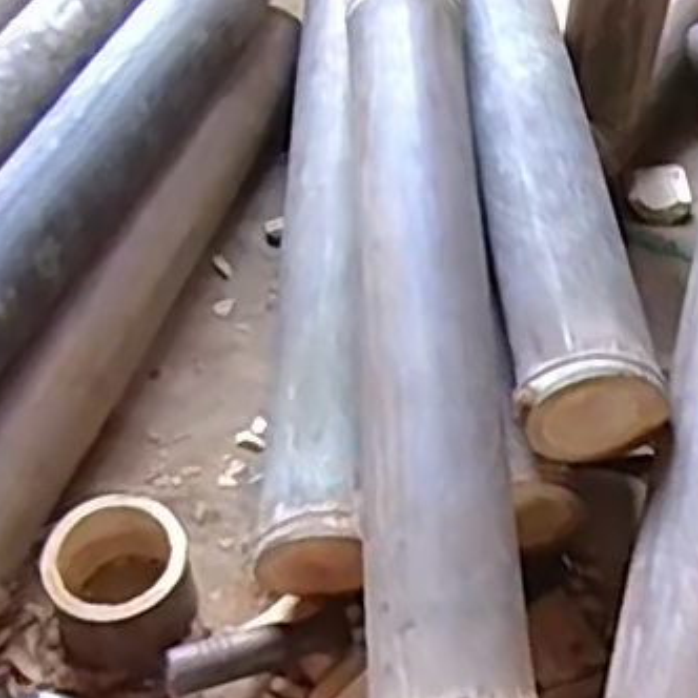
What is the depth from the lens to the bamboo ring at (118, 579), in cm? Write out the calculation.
Edges: (118, 494), (118, 685)
Physical size across the view ≈ 10.6 cm
Size in pixels = 685 − 494 = 191 px
Focal length ≈ 1170 px
Depth = focal length × physical size ÷ size in pixels = 1170 × 10.6 ÷ 191 = 64.9 cm
